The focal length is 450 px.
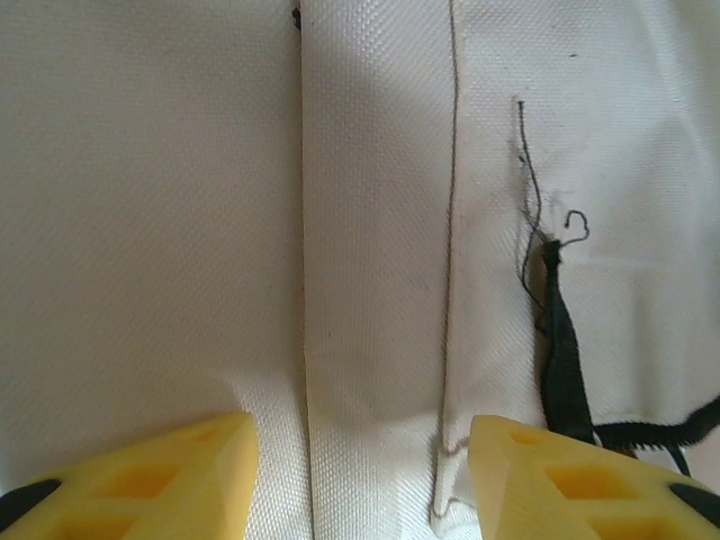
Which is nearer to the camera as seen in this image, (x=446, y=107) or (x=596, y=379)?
(x=446, y=107)

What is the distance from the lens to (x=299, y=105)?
8.5cm

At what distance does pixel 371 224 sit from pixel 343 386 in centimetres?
3.5

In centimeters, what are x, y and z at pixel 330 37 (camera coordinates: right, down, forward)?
(-0.5, -4.4, 8.3)

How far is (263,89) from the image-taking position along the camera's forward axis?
82 millimetres

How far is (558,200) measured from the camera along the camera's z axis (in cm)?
10.9

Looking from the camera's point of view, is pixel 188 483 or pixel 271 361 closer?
pixel 188 483

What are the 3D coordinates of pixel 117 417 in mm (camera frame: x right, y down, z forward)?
(-45, 27, 82)

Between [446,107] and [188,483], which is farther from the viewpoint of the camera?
[446,107]

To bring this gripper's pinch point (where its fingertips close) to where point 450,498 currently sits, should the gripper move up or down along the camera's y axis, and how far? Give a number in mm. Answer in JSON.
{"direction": "down", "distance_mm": 23}

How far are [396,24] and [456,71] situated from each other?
1.6 cm

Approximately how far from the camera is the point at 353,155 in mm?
88

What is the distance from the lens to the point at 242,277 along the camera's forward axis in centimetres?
8.6

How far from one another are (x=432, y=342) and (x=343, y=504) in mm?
42

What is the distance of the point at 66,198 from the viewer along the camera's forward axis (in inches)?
2.88

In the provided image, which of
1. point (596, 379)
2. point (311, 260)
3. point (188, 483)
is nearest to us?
point (188, 483)

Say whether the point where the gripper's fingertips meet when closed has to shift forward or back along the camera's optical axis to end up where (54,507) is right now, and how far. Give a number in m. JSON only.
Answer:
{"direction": "back", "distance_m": 0.036}

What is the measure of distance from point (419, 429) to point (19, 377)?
0.260ft

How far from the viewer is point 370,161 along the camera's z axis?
8.9 cm

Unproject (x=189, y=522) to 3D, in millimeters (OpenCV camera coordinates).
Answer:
(-23, 34, 61)

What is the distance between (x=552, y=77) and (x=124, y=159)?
0.305 feet

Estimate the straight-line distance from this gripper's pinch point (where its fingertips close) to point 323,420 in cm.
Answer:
0.9

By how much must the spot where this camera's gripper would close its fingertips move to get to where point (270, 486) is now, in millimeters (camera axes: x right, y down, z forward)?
(-20, 12, 2)

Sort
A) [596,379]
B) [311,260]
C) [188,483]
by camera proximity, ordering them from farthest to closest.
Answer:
[596,379] → [311,260] → [188,483]

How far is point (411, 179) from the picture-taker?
0.093 m

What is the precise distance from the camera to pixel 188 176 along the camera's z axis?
0.260ft

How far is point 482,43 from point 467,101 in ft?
0.042
